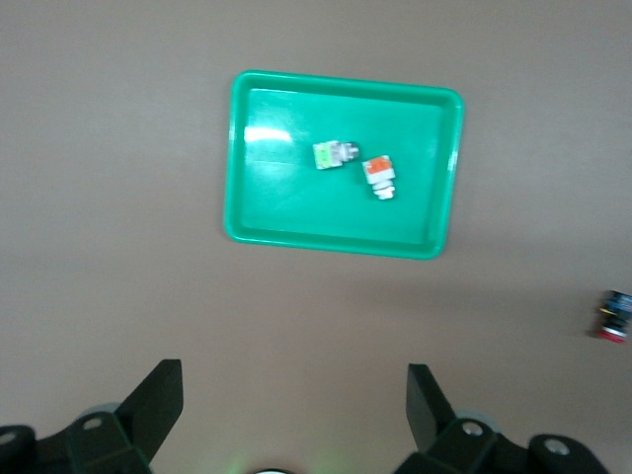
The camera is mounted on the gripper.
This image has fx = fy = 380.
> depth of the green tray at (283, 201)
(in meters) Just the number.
0.601
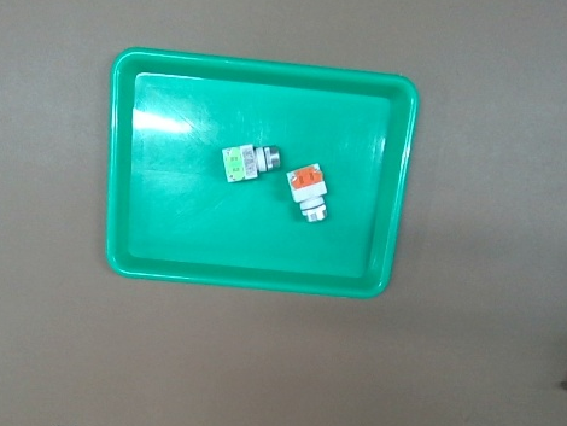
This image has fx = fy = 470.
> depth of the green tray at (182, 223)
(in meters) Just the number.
0.563
